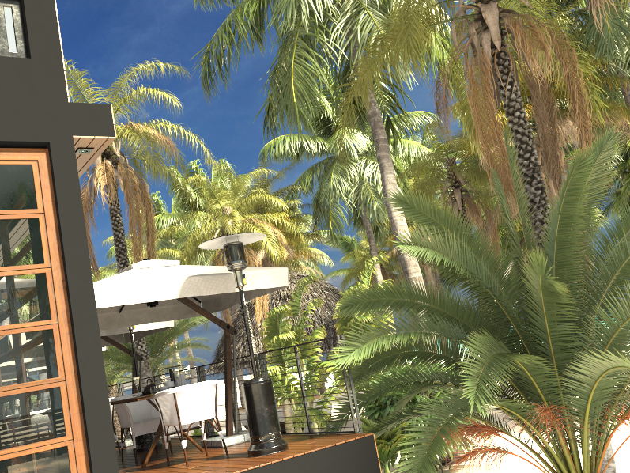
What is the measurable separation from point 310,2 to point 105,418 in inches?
416

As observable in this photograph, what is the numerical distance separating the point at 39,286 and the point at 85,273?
363mm

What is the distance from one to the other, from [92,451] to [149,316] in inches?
166

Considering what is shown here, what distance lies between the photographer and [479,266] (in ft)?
25.0

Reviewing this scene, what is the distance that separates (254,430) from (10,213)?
9.87 ft

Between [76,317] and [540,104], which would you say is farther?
[540,104]

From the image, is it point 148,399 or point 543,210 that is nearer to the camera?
point 148,399

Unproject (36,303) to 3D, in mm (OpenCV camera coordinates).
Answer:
(-2173, 522, 5476)

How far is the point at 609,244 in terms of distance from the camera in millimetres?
8110

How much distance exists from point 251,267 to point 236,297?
3.83ft

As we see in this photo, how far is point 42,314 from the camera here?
5.48 meters

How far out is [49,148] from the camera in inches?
227

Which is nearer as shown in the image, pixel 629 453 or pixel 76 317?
pixel 76 317

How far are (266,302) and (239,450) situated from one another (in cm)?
1732

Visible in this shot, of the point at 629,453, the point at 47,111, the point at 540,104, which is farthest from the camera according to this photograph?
the point at 629,453

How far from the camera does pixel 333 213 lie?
32097 millimetres

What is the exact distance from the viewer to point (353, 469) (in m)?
6.60

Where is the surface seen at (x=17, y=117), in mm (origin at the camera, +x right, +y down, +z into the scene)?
(-2391, -957, 5652)

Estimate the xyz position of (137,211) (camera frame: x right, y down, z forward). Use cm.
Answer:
(-533, -75, 2114)

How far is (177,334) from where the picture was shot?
853 inches

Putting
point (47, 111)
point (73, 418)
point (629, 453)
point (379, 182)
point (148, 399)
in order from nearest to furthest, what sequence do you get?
point (73, 418), point (47, 111), point (148, 399), point (629, 453), point (379, 182)

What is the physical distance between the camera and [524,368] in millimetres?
7048

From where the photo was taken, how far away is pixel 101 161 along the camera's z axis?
22.2 meters
